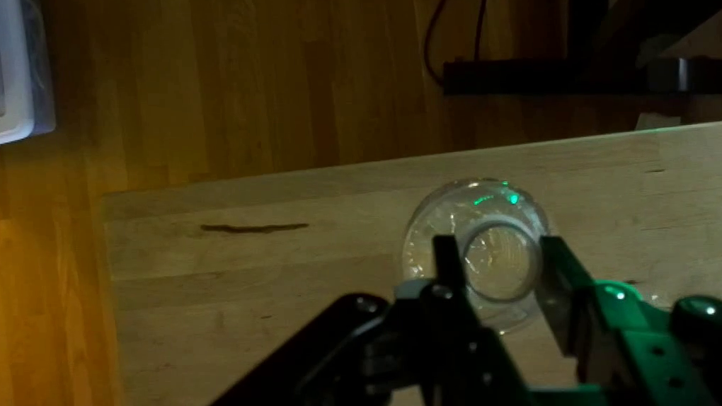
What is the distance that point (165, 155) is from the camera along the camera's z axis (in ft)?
4.54

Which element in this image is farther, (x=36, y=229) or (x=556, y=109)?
(x=36, y=229)

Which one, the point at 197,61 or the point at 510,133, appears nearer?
the point at 510,133

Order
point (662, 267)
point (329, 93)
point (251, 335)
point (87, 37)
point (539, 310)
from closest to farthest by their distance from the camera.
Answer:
1. point (539, 310)
2. point (662, 267)
3. point (251, 335)
4. point (329, 93)
5. point (87, 37)

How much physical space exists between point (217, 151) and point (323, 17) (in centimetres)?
42.6

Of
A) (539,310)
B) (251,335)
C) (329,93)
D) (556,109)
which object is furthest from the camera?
(329,93)

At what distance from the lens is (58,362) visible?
148.4cm

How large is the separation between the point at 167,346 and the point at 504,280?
323 millimetres

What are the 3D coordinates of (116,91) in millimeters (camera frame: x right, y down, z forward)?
(-630, -288, 1406)

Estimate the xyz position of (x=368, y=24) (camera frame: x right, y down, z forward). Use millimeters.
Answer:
(20, -430, 1260)

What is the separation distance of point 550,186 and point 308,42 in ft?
3.43

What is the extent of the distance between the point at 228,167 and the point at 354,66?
41.0 centimetres

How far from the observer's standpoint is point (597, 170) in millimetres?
347

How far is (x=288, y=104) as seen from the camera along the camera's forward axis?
130.8cm

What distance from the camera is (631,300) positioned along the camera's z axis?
0.394 ft

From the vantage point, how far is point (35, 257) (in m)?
1.49

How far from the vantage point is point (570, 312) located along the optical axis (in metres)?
0.13

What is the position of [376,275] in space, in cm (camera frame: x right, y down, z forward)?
(1.1, 5.3, 37.7)

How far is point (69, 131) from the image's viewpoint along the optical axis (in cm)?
144.3

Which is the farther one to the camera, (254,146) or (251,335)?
(254,146)

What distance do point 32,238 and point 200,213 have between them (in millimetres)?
1335

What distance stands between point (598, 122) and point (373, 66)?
544mm

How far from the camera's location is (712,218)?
33.4 centimetres
